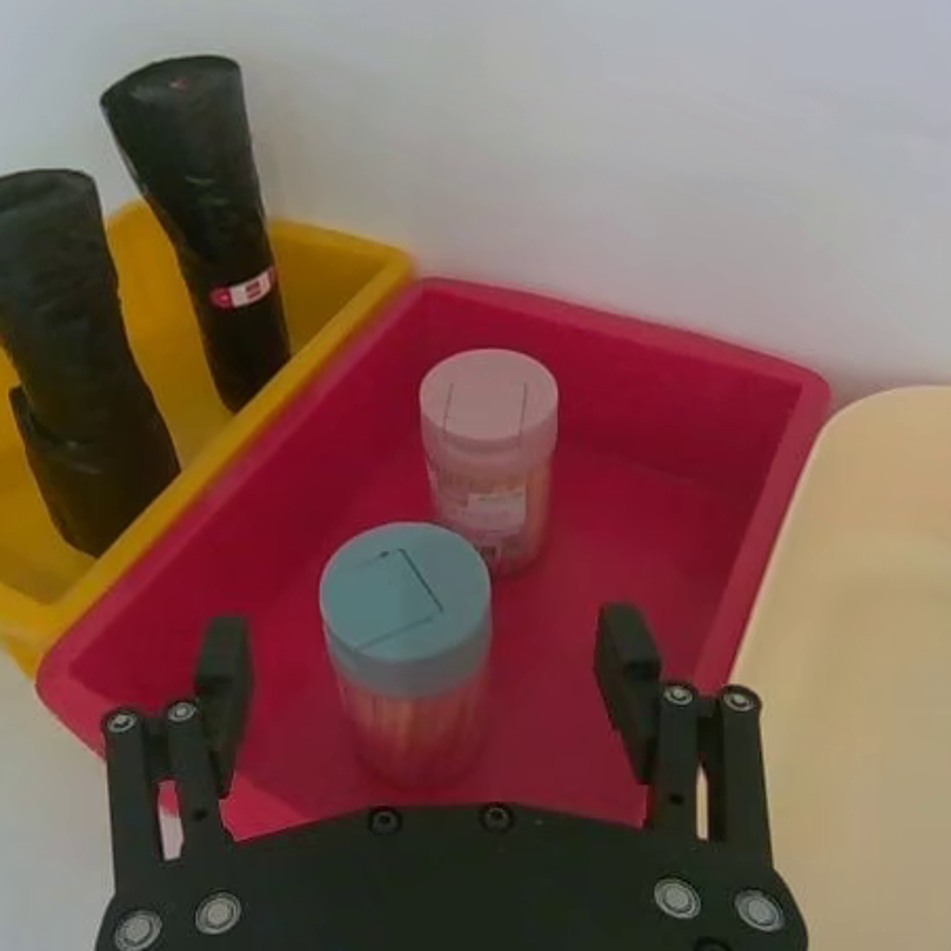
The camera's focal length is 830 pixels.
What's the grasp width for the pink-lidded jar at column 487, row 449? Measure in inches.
1.8 inches
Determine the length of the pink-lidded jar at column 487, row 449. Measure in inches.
3.2 inches
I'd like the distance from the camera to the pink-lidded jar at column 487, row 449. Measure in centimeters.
28.4 centimeters
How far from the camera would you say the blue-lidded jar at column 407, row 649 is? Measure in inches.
8.7 inches
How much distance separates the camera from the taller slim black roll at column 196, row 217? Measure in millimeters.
339 millimeters
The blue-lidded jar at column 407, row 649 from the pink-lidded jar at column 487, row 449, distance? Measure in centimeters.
8.7 centimeters
